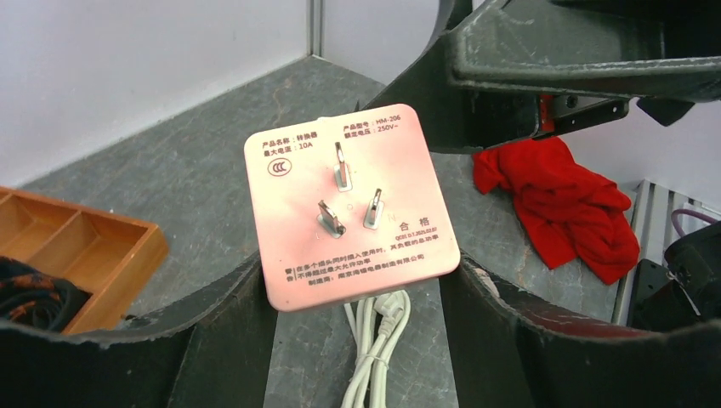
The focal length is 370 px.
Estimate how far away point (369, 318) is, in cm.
37.6
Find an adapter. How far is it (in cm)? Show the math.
Pixel: (356, 237)
Opposite edges: (256, 227), (438, 186)
Apparent span = sqrt((438 - 256)^2 + (227 - 186)^2) = 187 px
True span ≈ 5.9 cm
Distance = focal length * true span / apparent span = 370 * 5.9 / 187 = 11.7 cm
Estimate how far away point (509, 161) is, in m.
0.55
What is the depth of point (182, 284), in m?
0.41
